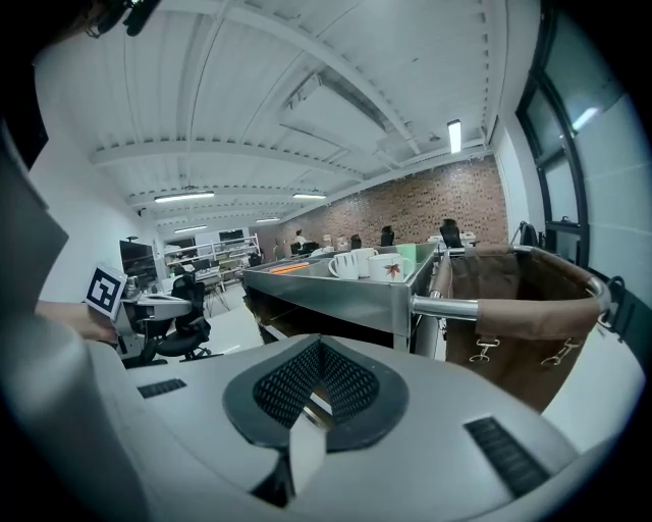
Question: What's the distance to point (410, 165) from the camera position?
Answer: 3.23m

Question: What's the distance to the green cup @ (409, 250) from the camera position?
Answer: 0.47m

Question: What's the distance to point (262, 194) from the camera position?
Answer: 3.98m

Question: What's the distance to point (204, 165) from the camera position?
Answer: 2.16m

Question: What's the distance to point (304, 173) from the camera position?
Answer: 3.64m

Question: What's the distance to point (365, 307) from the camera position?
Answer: 0.23m

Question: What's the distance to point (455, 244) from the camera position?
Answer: 2.19m

